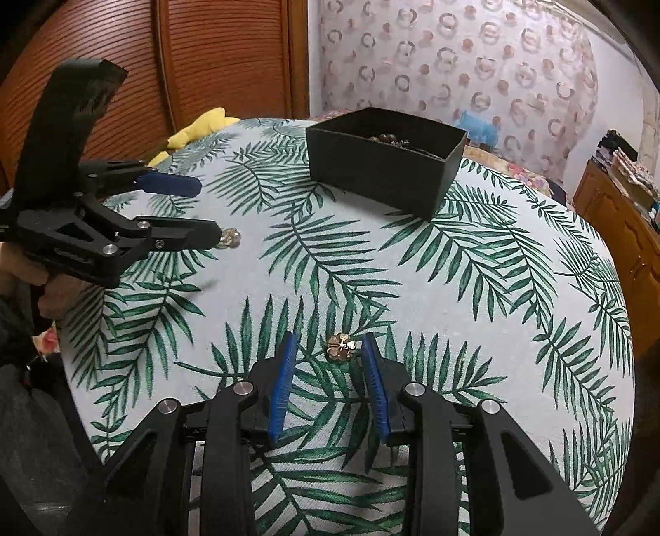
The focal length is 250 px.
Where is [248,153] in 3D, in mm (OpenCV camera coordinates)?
(-110, -169, 304)

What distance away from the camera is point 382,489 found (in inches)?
3.29

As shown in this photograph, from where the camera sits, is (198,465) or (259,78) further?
(259,78)

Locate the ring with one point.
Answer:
[230,238]

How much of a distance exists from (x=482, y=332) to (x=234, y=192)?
0.250 metres

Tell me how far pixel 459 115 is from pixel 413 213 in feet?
6.588

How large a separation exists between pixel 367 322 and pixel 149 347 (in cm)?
13.9

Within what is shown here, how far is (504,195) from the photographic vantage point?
23.6 centimetres

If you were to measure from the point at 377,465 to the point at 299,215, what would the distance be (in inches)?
7.31

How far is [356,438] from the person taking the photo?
0.331 ft

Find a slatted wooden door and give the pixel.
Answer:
[206,62]

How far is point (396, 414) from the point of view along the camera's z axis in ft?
0.239

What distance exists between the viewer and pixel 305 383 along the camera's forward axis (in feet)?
0.394

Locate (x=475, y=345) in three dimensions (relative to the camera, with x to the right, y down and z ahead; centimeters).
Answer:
(8.6, 3.9, 12.7)

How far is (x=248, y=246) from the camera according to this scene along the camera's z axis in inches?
7.27

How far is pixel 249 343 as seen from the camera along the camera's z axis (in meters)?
0.135

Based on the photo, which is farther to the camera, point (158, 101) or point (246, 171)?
point (158, 101)

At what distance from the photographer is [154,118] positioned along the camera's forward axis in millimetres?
655

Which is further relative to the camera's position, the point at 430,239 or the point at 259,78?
the point at 259,78

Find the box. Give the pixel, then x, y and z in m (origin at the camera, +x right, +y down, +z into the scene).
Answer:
[386,159], at (0.045, -0.093, 0.181)
